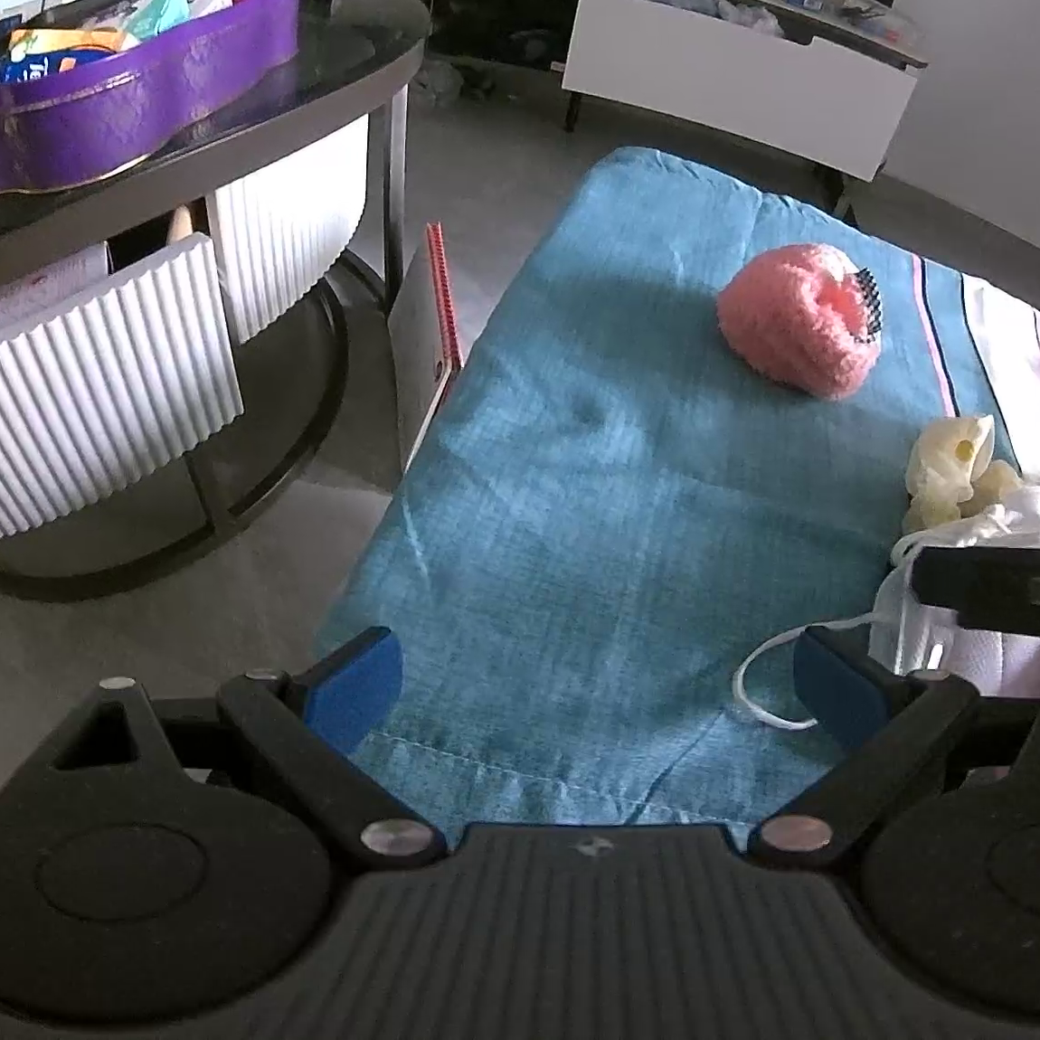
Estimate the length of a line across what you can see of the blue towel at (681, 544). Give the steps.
Real size ~ 16.9 cm
Endpoints: (432, 426), (834, 617)
Apparent size = sqrt((834 - 432)**2 + (617 - 426)**2) = 445 px
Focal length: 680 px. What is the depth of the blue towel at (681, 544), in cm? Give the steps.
Depth = focal length * real size / apparent size = 680 * 16.9 / 445 = 25.8 cm
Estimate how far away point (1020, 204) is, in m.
1.425
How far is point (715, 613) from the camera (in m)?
0.227
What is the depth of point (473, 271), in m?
1.016
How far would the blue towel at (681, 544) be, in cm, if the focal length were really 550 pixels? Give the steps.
Depth = focal length * real size / apparent size = 550 * 16.9 / 445 = 20.9 cm
